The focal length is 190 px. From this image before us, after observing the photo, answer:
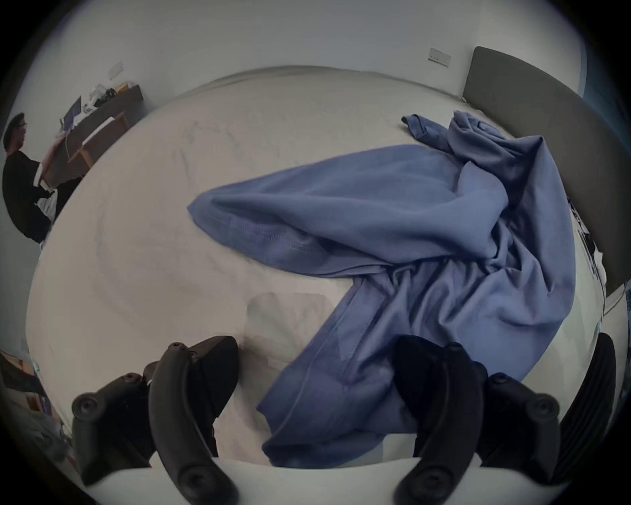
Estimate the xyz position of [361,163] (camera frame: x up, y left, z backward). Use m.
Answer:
(0.095, -0.049, -0.185)

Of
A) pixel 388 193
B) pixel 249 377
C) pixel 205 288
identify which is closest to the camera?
pixel 249 377

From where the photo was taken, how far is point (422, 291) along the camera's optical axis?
0.120 meters

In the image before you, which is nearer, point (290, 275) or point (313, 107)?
point (290, 275)

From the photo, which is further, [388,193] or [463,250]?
[388,193]

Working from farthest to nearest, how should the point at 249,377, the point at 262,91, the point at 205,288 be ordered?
the point at 262,91 → the point at 205,288 → the point at 249,377

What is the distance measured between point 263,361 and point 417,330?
0.322 feet

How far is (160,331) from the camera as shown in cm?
9.7

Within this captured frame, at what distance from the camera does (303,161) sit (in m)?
0.186

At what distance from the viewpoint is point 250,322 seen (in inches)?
4.13

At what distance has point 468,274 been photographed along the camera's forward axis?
0.401 feet

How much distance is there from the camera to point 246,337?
10.0cm

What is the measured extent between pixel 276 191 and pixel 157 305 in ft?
0.436

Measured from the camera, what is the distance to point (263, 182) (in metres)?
0.161

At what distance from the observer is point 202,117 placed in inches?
12.27

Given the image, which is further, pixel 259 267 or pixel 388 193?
pixel 388 193

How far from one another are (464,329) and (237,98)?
0.645m

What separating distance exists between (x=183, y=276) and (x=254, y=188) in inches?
3.71

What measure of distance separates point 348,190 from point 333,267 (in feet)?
0.253

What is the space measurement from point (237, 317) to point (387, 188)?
0.538 ft

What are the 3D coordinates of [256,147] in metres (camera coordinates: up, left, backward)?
(0.131, 0.073, -0.206)

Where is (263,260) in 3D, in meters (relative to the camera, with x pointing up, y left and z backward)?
(-0.005, 0.035, -0.124)

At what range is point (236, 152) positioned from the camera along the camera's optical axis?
0.202 metres
